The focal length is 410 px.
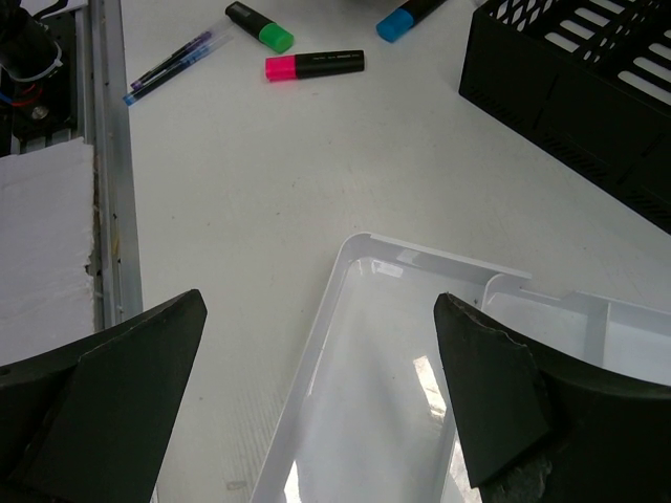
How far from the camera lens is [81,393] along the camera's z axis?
3.12 inches

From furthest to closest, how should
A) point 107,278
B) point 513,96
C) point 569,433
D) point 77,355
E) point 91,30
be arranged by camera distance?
point 91,30
point 107,278
point 513,96
point 77,355
point 569,433

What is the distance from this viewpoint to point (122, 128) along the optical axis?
1.477 ft

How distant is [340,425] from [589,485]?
9.67 inches

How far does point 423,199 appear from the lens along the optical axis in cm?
36.1

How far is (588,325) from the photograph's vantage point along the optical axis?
295 millimetres

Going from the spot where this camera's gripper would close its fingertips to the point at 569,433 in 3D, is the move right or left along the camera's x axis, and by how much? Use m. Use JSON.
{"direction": "right", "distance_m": 0.044}

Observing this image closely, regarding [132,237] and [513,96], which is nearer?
[513,96]

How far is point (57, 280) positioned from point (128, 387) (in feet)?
1.128

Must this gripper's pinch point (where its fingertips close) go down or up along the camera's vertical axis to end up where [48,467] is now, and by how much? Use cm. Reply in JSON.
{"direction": "down", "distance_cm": 2.0}

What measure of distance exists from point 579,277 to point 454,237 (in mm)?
99

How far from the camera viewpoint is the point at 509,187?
35.5 centimetres

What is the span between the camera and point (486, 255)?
1.093 ft

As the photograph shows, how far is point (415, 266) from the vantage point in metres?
0.329

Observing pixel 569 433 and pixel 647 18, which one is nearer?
pixel 569 433

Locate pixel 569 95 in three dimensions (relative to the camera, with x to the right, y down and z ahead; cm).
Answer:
(17.7, -12.3, 30.8)

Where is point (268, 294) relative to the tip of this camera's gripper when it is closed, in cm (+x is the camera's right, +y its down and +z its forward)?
(-5.0, 1.5, 19.4)

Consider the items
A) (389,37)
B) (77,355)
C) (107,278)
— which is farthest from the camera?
(389,37)

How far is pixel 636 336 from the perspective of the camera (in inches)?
11.38

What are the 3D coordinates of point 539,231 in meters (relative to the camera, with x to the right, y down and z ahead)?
(0.167, -0.022, 0.336)

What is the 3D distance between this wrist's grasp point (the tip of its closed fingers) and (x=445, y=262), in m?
0.175

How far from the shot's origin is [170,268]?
0.365 meters

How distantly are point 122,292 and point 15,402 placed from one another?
344 millimetres

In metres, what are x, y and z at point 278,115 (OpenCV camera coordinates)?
(-0.059, -0.146, 0.422)

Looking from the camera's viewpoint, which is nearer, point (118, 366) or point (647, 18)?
point (118, 366)

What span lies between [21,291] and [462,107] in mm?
449

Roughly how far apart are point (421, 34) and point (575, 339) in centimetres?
34.6
